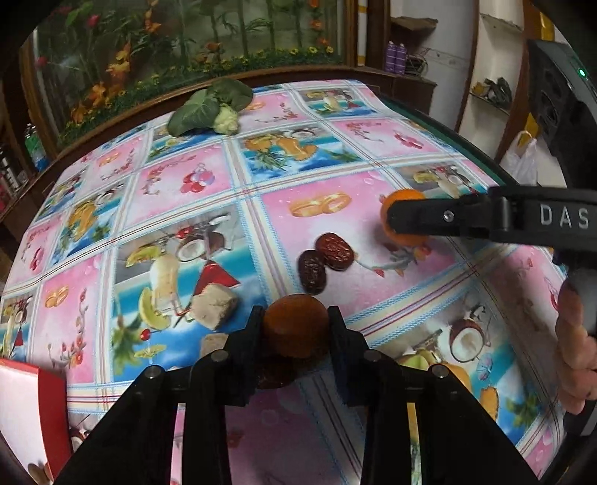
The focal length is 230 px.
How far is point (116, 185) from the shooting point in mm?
241

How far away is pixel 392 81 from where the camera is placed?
0.942m

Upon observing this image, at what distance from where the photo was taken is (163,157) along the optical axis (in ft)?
0.888

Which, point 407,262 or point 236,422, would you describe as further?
point 407,262

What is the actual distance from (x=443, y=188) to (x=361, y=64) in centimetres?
142.2

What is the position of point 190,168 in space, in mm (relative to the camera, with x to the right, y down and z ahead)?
(-125, -99, 239)

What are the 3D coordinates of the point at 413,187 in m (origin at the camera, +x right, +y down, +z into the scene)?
(0.119, -0.066, 0.204)

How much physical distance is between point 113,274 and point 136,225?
0.187 ft

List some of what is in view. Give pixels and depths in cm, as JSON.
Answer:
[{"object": "leafy green vegetable", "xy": [212, 105], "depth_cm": 26.1}]

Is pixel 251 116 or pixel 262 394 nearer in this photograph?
pixel 262 394

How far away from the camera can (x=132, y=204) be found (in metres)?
0.207

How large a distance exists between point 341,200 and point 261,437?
181 mm

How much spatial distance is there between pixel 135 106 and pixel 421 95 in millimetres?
1627

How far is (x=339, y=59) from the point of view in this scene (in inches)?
36.94

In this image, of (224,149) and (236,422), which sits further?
(224,149)

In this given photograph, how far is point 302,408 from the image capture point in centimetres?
9.7

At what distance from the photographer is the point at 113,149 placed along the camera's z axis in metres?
0.312

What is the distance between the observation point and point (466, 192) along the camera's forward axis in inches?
7.98
